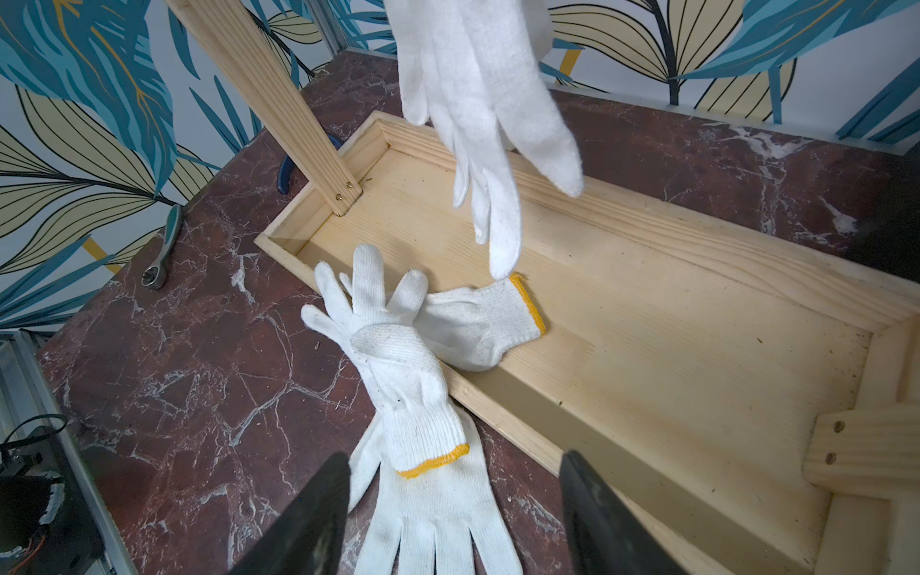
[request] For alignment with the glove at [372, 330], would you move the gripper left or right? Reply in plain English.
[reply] To bring the tool in line with the glove at [372, 330], nudge it left.
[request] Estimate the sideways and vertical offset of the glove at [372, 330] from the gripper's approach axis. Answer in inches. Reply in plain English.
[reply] The sideways and vertical offset from the gripper's axis to the glove at [372, 330] is 2.9 inches to the left and 3.0 inches down.
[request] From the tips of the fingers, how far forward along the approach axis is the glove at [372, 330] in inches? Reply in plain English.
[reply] Along the gripper's pointing direction, the glove at [372, 330] lies ahead of the fingertips by 7.0 inches.
